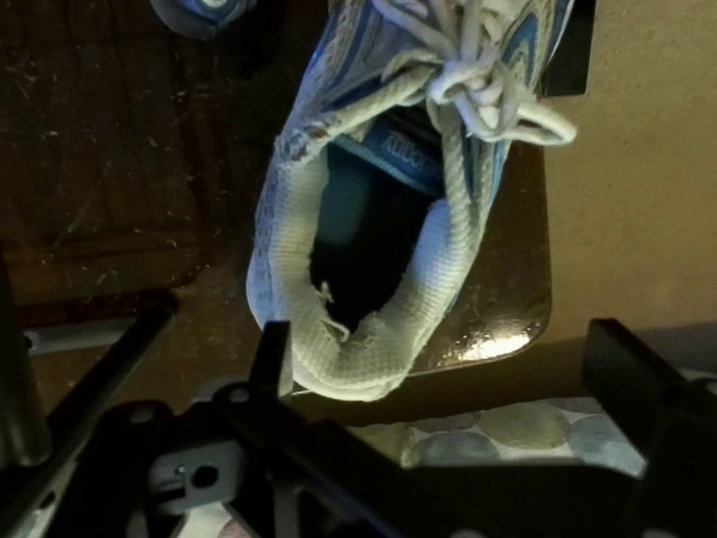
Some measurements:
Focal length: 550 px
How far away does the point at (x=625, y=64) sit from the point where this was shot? Close to 1.051 m.
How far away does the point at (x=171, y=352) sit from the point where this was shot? Close to 0.286 m.
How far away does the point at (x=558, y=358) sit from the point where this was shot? Close to 1.189 m.
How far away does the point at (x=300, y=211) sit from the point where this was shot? Close to 0.198 m.
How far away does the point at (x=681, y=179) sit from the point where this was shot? Close to 1.114 m.
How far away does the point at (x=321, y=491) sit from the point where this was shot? Close to 0.084 m.
